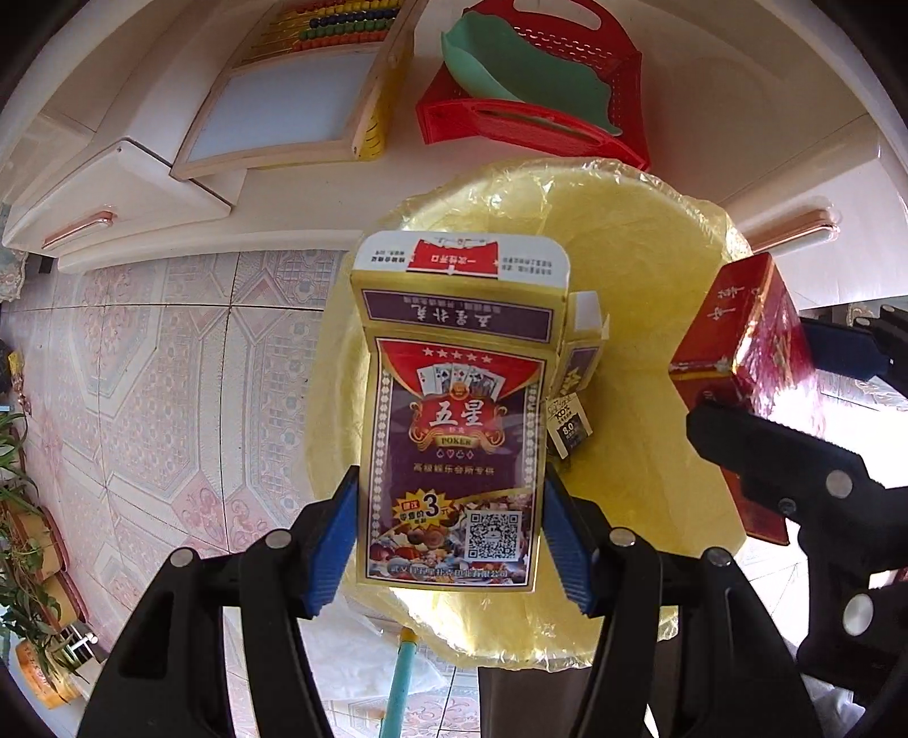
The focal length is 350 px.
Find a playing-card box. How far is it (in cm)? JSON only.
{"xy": [461, 316], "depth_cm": 8.9}
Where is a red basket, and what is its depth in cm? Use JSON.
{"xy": [449, 113], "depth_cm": 22.9}
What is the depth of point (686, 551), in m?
0.162
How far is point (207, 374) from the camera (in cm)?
43.4
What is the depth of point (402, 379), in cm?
10.6
